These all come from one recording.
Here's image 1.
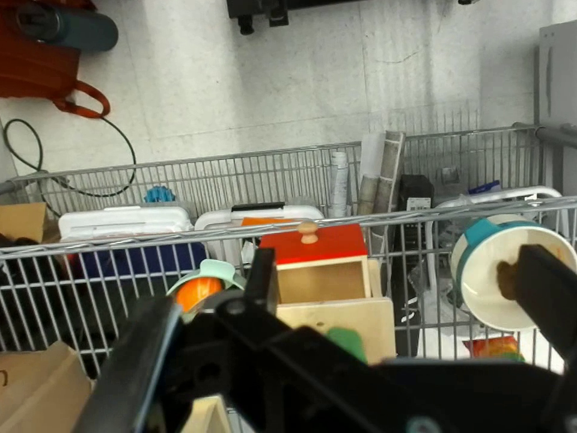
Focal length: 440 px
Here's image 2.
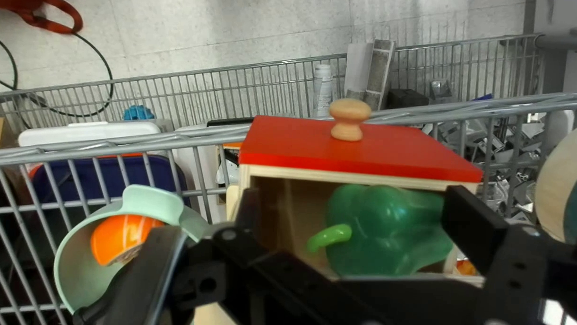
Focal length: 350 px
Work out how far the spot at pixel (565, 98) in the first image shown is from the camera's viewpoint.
It's about 0.930 m away.

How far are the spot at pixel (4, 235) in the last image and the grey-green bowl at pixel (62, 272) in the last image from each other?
approx 0.099 m

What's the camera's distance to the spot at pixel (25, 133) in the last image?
0.693 m or so.

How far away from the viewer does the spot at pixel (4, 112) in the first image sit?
Close to 1.245 m.

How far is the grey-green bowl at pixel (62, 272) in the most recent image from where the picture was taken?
0.242 m or so.

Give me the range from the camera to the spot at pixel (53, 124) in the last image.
The spot at pixel (53, 124) in the last image sits about 0.965 m away.

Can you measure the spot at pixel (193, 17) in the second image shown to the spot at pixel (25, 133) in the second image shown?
Straight line: 0.458 m.

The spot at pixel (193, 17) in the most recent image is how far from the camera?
Looks like 0.883 m.

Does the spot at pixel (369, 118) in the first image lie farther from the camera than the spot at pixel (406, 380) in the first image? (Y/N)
Y

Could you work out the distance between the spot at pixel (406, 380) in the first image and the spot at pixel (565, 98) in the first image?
About 1.066 m apart.

